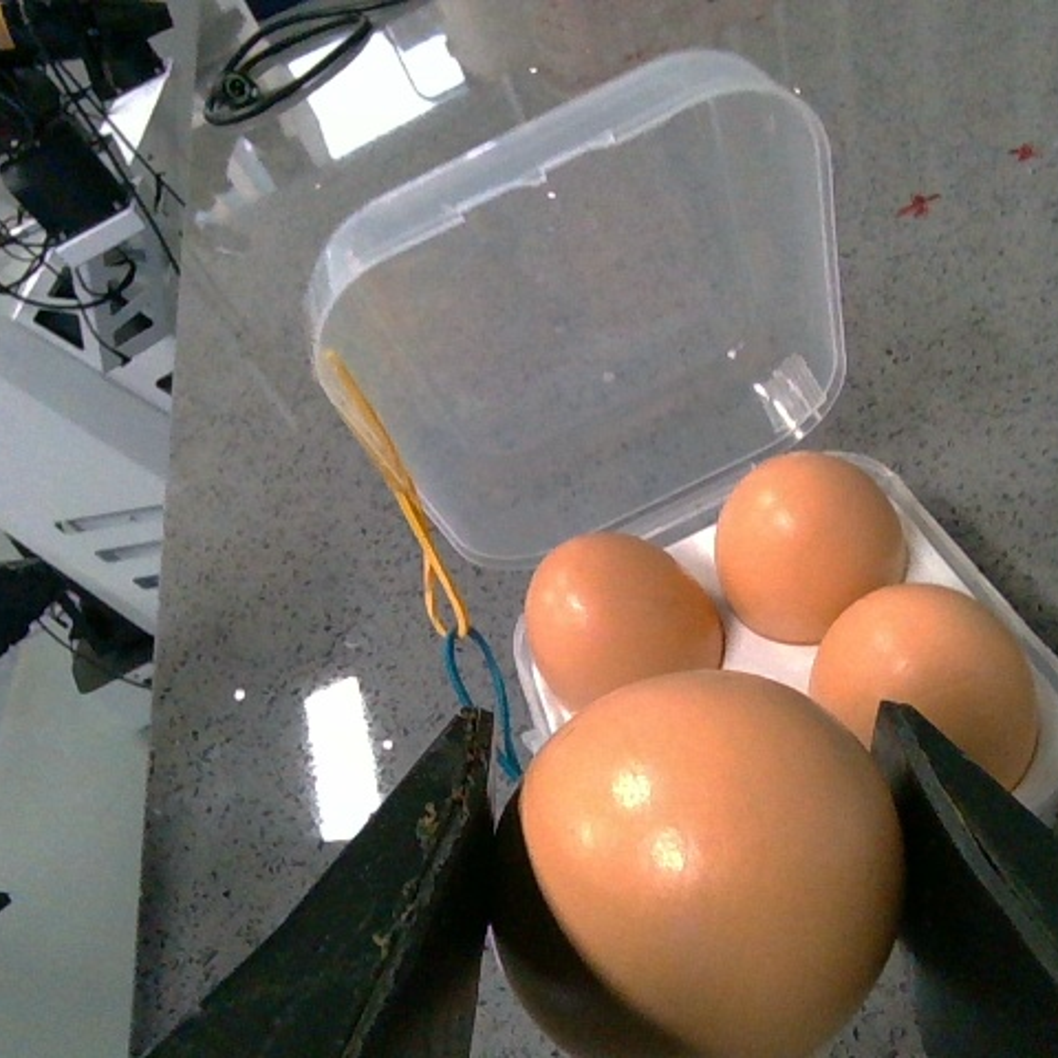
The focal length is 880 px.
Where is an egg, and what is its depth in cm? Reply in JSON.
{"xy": [810, 538], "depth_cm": 18.1}
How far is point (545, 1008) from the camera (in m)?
0.08
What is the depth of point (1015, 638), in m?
0.16
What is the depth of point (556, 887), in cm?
8.1
